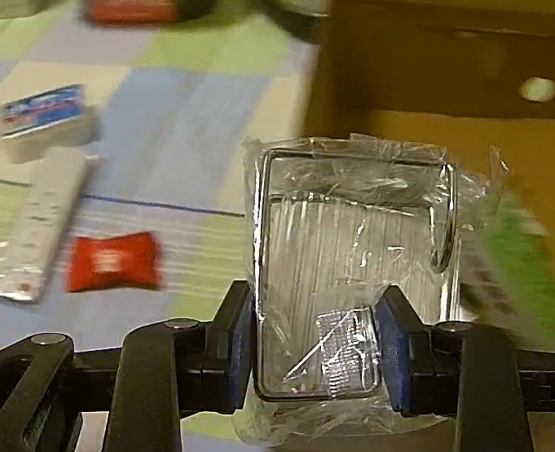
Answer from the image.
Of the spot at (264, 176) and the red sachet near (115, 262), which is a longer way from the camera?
the red sachet near (115, 262)

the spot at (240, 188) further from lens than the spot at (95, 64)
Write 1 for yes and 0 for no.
0

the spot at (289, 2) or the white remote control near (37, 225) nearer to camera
the white remote control near (37, 225)

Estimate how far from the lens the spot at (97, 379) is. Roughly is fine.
91 mm

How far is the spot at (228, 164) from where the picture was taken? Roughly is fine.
494 mm

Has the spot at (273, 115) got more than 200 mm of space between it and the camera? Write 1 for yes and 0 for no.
1

